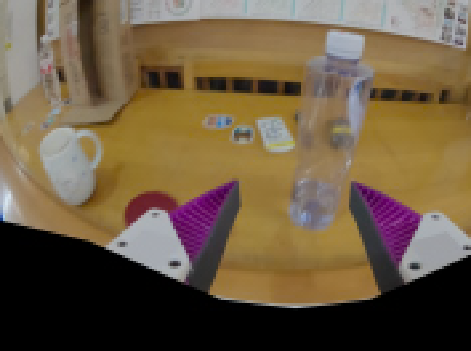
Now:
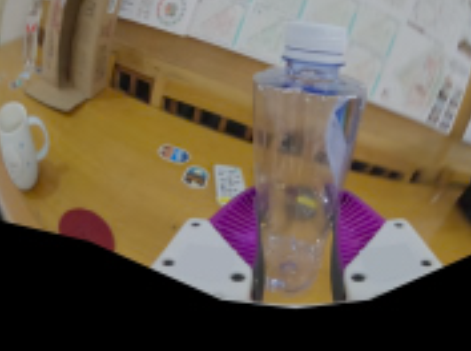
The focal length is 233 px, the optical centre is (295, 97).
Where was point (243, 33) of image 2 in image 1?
[251, 0]
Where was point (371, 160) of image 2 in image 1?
[398, 87]
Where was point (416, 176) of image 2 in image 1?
[445, 96]
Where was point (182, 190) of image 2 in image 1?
[233, 148]
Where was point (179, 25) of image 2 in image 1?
[191, 11]
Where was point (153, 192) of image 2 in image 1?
[208, 156]
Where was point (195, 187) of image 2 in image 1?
[244, 142]
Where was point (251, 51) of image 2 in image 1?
[262, 14]
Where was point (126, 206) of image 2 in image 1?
[186, 175]
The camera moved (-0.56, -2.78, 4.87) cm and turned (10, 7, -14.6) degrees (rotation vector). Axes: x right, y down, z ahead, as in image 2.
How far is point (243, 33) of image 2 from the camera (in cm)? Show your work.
In image 1: (251, 0)
Lens distortion: too large to triangulate
Depth: about 52.2 cm
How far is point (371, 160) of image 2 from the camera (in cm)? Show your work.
In image 1: (398, 87)
Lens distortion: too large to triangulate
Depth: about 64.8 cm
